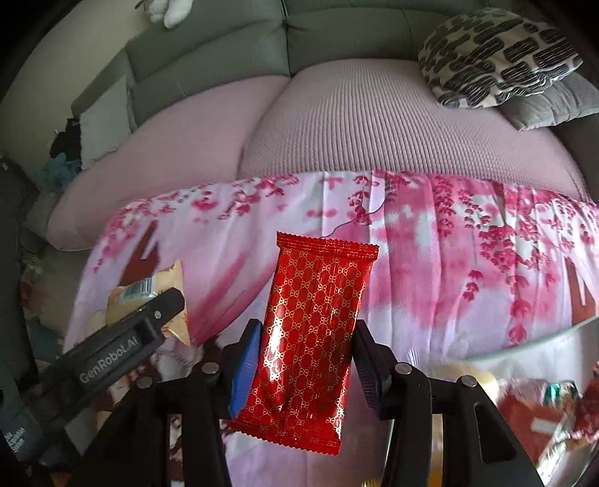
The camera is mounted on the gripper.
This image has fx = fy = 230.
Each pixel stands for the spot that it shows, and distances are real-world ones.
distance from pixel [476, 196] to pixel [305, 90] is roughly 403 mm
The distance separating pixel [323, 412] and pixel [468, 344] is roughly 139 mm.
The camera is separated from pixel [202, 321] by 209 mm.
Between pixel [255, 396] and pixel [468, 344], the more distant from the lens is pixel [468, 344].
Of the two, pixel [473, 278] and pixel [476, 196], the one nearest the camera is pixel [473, 278].
